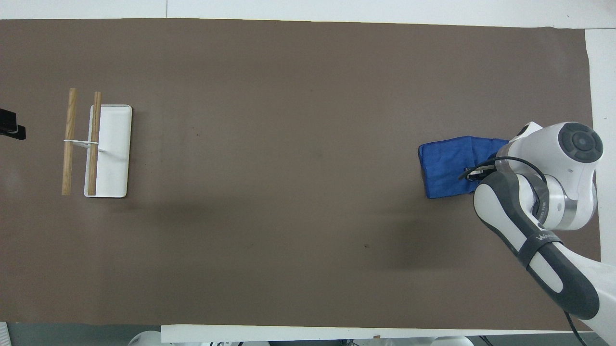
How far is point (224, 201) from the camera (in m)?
0.846
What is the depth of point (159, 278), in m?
0.816
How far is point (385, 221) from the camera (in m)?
0.841
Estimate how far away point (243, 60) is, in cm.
87.9
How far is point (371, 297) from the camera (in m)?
0.824
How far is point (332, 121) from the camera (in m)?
0.865
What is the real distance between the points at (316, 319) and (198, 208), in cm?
40.9
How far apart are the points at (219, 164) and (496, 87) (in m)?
0.760
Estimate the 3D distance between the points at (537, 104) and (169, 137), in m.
0.972
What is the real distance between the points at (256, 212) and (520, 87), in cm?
77.0
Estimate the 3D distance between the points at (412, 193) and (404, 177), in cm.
4.7
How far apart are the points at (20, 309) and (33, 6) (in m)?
0.793
